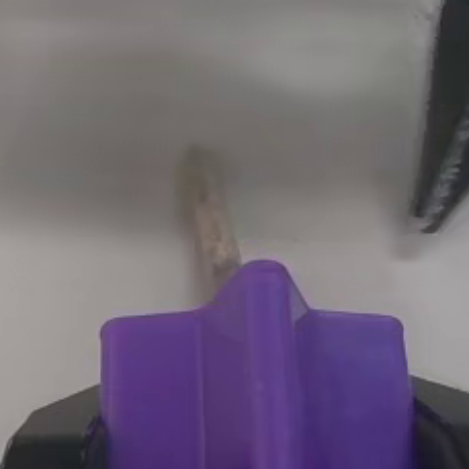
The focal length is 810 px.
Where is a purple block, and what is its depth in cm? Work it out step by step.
Position in the image: (257, 410)
Edges: (110, 449), (413, 440)
Apparent span = √((413 − 110)² + (449 − 440)²) = 303 px
Physical span ≈ 3.0 cm
Distance from the camera = focal length × physical span ÷ apparent span = 810 × 3.0 ÷ 303 = 8.0 cm
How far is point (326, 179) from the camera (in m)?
0.124
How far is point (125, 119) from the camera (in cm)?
12.8
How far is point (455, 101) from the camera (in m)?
0.104
